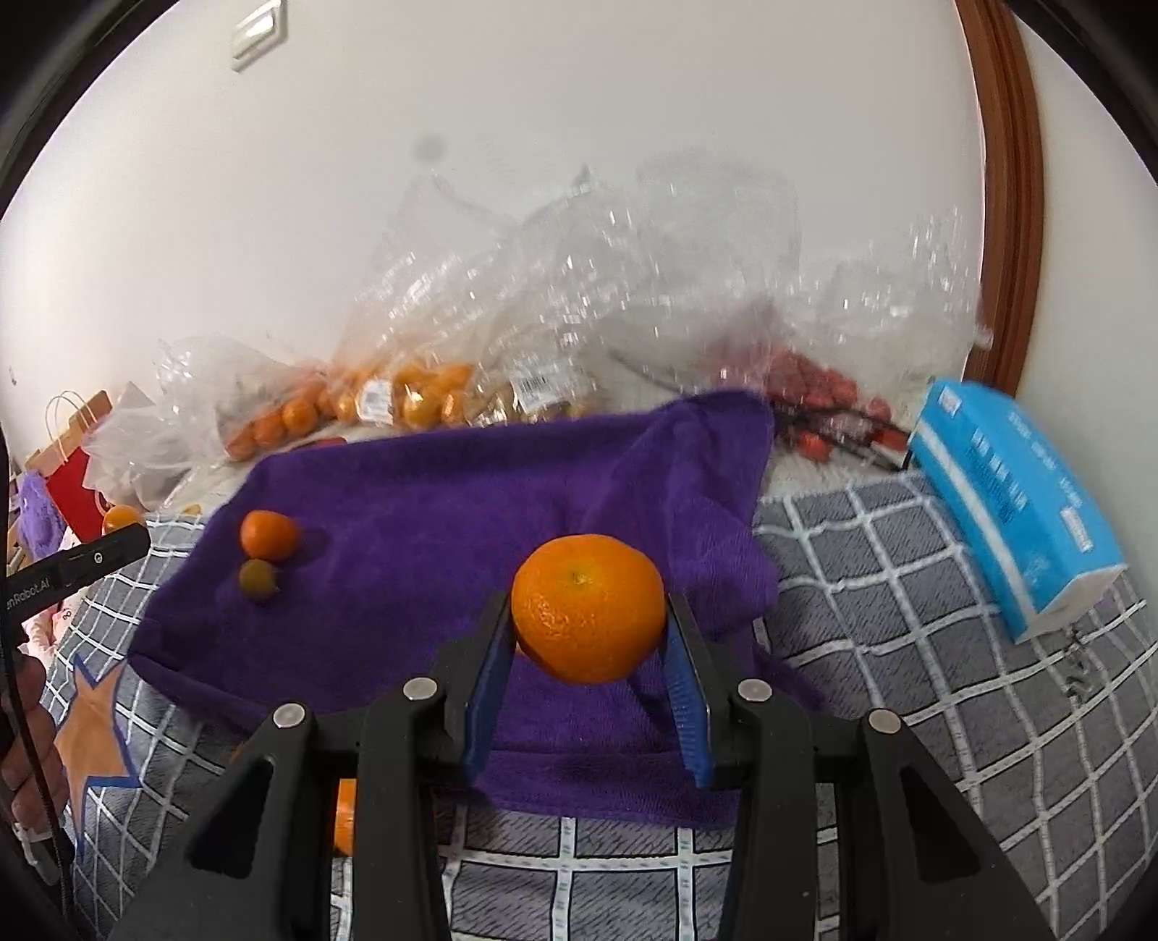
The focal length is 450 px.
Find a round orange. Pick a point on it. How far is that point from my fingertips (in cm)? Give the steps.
Where the fingertips would meet: pixel (591, 615), depth ≈ 12.9 cm
Round orange: pixel (588, 606), depth ≈ 10.1 cm
Forward = object depth − fingertip depth = 10.1 − 12.9 = -2.8 cm
Right of the fingertips ≈ -0.1 cm
Down from the fingertips ≈ -1.0 cm
Straight-line distance = √(forward² + right² + down²) = √((-2.8)² + (-0.1)² + (-1.0)²) = 3.0 cm
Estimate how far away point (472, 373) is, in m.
0.362
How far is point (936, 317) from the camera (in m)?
0.262
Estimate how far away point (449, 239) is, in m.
0.315
